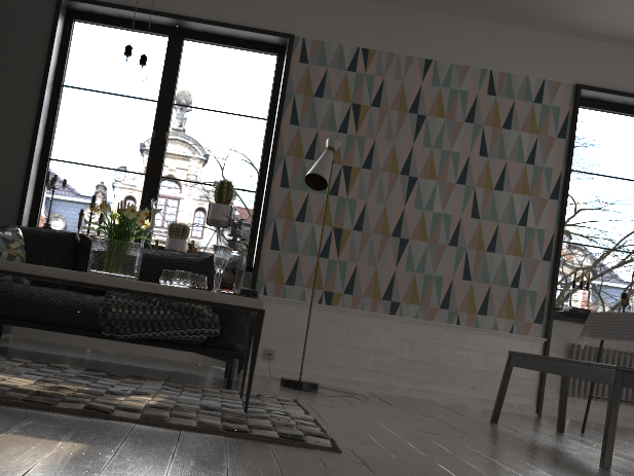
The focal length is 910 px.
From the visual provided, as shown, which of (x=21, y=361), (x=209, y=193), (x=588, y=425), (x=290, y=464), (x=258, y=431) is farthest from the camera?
(x=209, y=193)

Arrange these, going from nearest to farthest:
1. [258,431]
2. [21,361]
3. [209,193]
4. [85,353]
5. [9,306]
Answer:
1. [258,431]
2. [21,361]
3. [9,306]
4. [85,353]
5. [209,193]

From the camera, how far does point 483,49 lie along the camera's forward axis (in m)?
7.23

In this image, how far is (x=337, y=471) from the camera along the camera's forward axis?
2.81m

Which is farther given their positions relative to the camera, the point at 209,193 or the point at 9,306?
the point at 209,193

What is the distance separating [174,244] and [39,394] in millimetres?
3525

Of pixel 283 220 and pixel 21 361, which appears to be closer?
pixel 21 361

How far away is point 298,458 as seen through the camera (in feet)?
9.71

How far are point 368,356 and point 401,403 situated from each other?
87 centimetres

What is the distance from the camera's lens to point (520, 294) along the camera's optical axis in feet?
23.3

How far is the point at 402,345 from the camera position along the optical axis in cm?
696

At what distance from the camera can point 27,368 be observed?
4.38 metres

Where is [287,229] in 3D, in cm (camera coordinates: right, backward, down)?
(-23, -694, -6)

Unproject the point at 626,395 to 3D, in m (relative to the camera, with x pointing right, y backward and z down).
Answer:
(2.47, -7.36, 1.26)

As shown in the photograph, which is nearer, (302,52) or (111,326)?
(111,326)

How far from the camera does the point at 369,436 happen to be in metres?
3.89

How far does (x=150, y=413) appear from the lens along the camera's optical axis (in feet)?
10.9

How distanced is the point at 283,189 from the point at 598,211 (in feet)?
115

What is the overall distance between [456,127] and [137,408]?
4400mm

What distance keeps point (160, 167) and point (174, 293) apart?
10.9ft

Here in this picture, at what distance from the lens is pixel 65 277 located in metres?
3.85

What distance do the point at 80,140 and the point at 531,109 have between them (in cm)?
3243

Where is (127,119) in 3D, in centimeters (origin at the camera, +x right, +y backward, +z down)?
(-789, -3768, -493)
